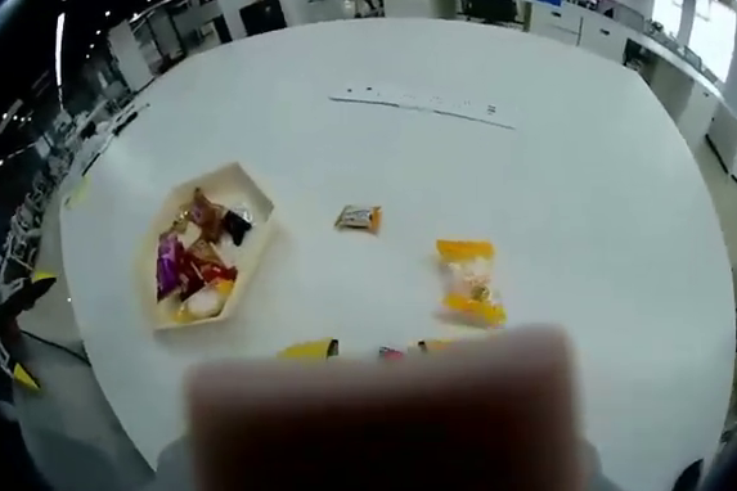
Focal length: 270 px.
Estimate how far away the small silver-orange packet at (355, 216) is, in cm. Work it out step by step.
Actual size ≈ 3.7 cm
Edges: (340, 215), (379, 220)
Apparent size = √((379 − 340)² + (220 − 215)²) = 39 px
Depth = focal length × actual size ÷ apparent size = 270 × 3.7 ÷ 39 = 25.6 cm
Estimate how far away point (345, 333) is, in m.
0.20
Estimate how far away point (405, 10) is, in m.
1.69
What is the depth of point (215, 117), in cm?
46.0
